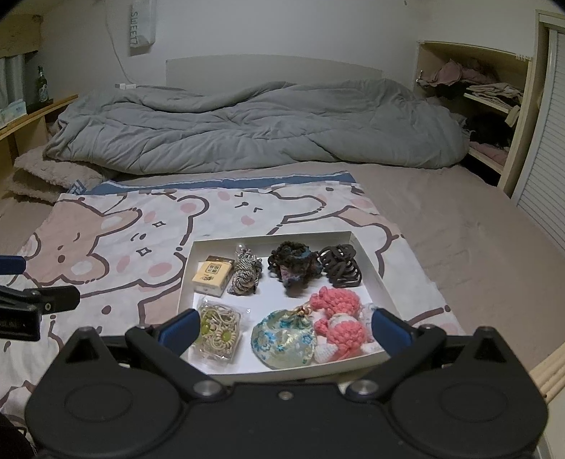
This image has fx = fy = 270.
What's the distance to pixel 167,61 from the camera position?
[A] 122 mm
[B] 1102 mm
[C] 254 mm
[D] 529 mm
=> B
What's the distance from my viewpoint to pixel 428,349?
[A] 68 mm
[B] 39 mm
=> A
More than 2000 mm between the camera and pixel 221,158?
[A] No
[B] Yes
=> A
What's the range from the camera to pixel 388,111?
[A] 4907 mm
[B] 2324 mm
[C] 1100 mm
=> C
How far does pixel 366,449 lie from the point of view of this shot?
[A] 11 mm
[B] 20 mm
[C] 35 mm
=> C
